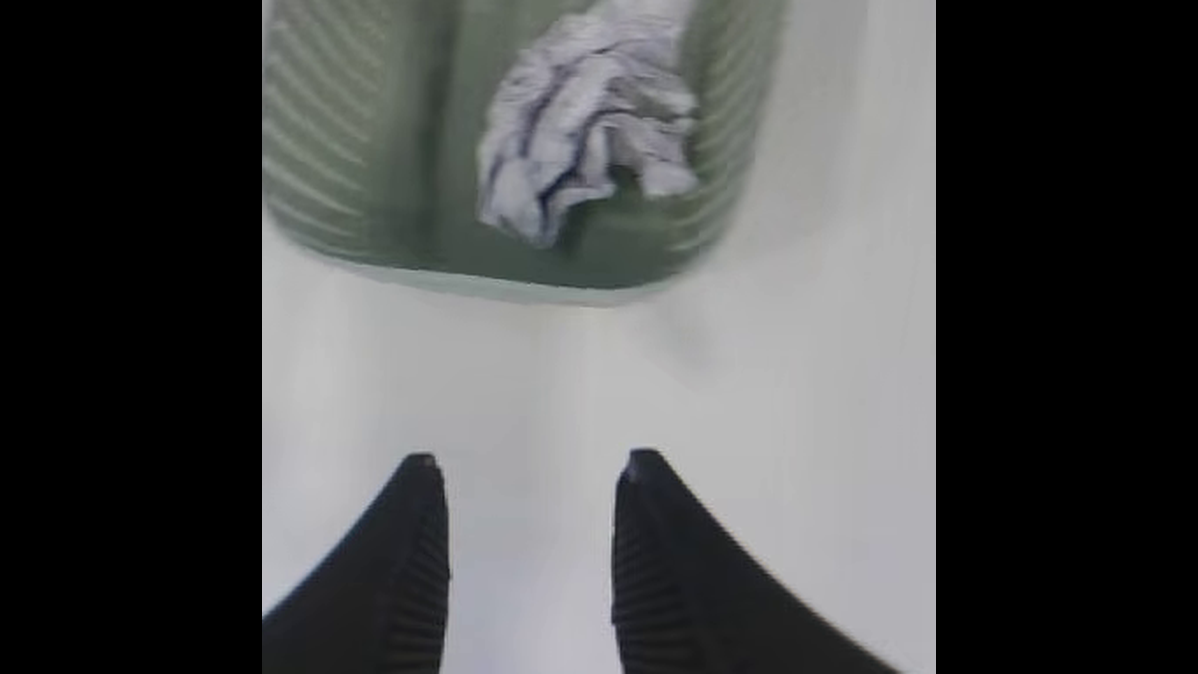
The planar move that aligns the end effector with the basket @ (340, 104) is 6.2 cm to the left and 0.9 cm up.
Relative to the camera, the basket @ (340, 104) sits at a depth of 30.6 cm.
